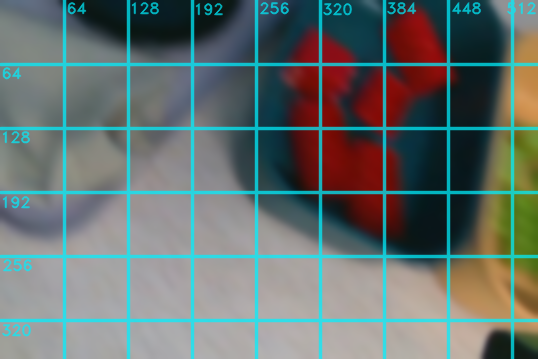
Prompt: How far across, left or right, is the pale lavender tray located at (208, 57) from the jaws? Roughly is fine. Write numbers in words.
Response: Left two centimetres.

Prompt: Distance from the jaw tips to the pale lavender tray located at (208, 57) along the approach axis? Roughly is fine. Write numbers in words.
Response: Twenty-nine centimetres.

